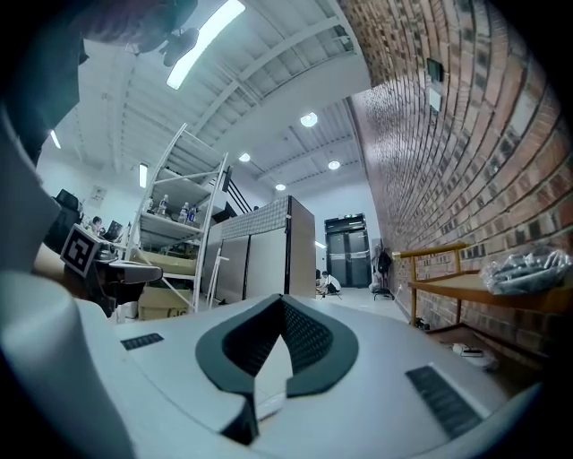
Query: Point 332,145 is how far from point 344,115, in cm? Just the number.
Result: 136.7
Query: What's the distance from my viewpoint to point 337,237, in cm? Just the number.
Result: 575.4
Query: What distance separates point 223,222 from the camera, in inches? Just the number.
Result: 124.0
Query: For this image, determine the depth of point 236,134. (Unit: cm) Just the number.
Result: 183.8
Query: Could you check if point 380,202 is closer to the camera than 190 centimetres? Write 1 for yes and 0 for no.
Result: 0
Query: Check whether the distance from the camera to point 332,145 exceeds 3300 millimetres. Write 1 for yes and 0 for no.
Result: 1
